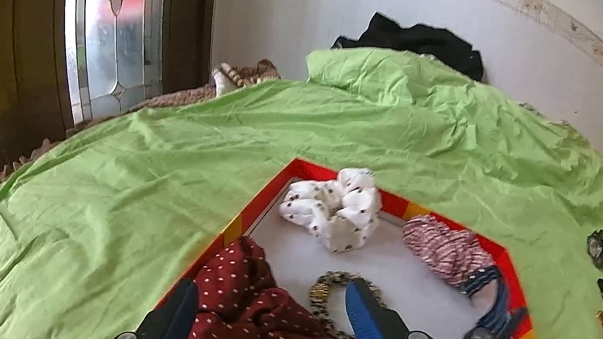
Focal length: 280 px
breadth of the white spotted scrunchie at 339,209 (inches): 2.9
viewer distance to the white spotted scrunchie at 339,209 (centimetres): 23.1
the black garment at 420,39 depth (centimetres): 54.8
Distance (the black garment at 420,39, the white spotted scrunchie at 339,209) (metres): 0.632
